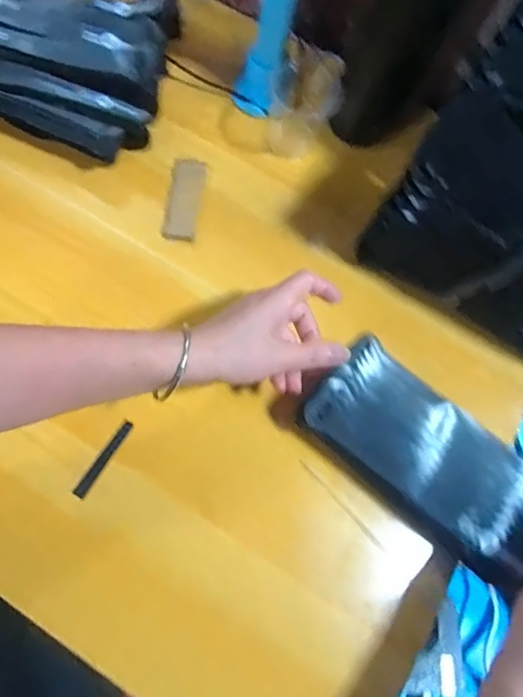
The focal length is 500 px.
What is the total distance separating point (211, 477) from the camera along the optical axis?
0.397 m

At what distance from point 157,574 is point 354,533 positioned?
0.157 m

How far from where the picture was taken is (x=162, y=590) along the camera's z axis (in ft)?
1.190

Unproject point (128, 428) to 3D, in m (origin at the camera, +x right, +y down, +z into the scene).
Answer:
(-0.113, 0.067, 0.397)

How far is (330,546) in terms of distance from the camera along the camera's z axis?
399 millimetres

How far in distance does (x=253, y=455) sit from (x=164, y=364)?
123mm

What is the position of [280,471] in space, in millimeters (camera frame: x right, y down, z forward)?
(10, 100, 406)

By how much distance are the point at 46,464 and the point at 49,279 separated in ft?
0.564

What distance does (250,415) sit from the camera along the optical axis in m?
0.412

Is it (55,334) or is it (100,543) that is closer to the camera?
(55,334)

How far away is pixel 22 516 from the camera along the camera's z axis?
35.8 centimetres

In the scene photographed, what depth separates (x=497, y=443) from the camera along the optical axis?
40.9 centimetres

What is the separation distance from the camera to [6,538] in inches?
13.75

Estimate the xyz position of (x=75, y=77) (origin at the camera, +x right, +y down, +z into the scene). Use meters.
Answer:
(-0.170, -0.241, 0.426)

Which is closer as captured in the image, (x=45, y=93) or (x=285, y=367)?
(x=285, y=367)

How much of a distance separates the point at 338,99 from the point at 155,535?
44.8cm

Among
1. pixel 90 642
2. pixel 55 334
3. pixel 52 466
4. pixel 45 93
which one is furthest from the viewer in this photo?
pixel 45 93

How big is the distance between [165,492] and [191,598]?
0.261ft

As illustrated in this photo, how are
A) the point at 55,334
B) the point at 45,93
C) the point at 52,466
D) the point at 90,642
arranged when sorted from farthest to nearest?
the point at 45,93
the point at 52,466
the point at 90,642
the point at 55,334

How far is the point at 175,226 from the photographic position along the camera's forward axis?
18.22 inches

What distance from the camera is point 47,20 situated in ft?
1.411

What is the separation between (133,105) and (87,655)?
0.451 m

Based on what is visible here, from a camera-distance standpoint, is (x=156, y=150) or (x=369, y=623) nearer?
(x=369, y=623)
